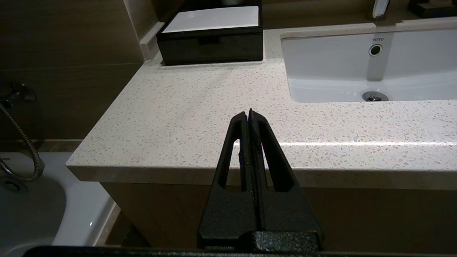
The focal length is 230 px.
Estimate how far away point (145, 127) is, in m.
0.356
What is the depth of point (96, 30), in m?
0.495
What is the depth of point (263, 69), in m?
0.452
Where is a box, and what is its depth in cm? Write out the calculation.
Pixel: (211, 44)
Endpoints: (157, 33), (262, 28)
Size in the image = sqrt((262 - 157)^2 + (33 - 28)^2) = 105 px
Physical size: about 20.8 cm
Depth = focal length * physical size / size in the image = 230 * 20.8 / 105 = 45.6 cm
